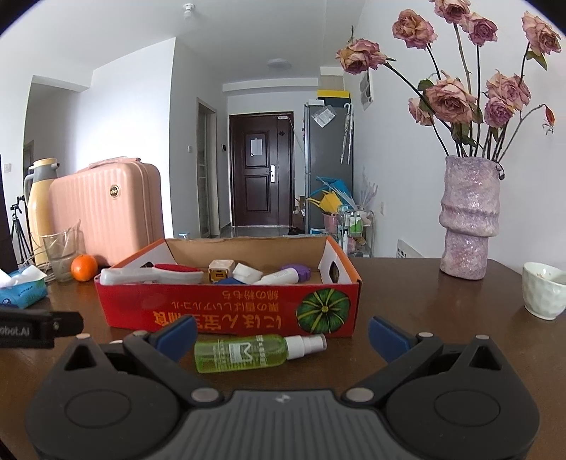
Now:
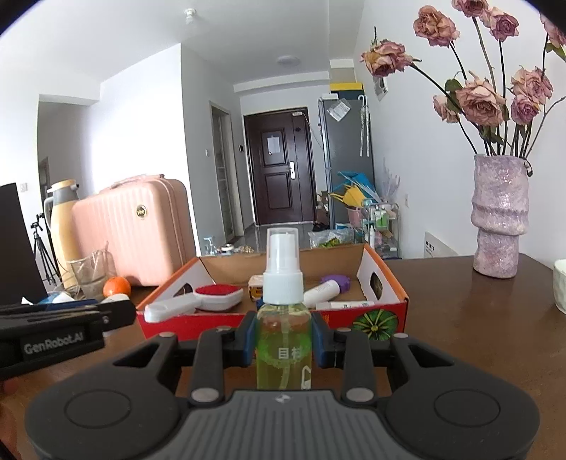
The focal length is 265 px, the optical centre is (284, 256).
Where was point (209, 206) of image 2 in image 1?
[186, 202]
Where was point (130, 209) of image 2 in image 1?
[104, 188]
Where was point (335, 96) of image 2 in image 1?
[321, 102]
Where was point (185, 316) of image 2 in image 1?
[140, 284]
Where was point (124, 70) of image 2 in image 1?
[118, 59]
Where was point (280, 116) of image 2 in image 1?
[266, 118]
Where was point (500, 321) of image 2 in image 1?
[463, 317]
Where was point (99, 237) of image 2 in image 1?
[72, 216]
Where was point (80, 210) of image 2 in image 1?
[57, 187]
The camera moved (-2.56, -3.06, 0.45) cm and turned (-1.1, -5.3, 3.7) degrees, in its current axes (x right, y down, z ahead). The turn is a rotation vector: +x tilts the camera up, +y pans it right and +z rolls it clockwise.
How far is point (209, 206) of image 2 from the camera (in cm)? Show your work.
Match in image 1: (186, 202)
Lens distortion: too large to triangulate
Depth: about 316.2 cm
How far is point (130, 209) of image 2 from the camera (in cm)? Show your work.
Match in image 1: (104, 188)
Lens distortion: too large to triangulate
Depth: about 47.9 cm
